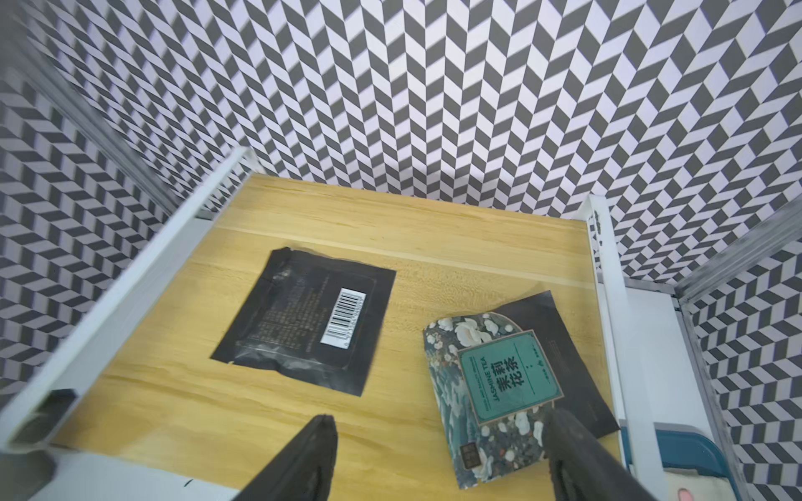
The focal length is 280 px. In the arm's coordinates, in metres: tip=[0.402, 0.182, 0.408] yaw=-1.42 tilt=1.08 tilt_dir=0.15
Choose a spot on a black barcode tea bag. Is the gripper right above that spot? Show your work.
Black barcode tea bag: pixel (303, 320)
Spot straight below the gripper: (422, 438)
Error right in the image ≈ -0.073 m
Error up in the image ≈ 0.058 m
Image right, in the arm's axes = (cos(yaw), sin(yaw)) = (cos(-1.42), sin(-1.42)) = (0.150, -0.989)
Image up, in the arm's axes = (-sin(yaw), cos(yaw)) = (0.989, 0.150)
Move = error right × image right + error up × image up = -0.073 × (0.150, -0.989) + 0.058 × (0.989, 0.150) = (0.046, 0.081) m
Target = tip + move = (0.402, 0.182) + (0.046, 0.081) = (0.448, 0.263) m
Distance to move = √(0.046² + 0.081²) = 0.093 m
Lined up (within 0.02 m)? 0.093 ≥ 0.02, so no
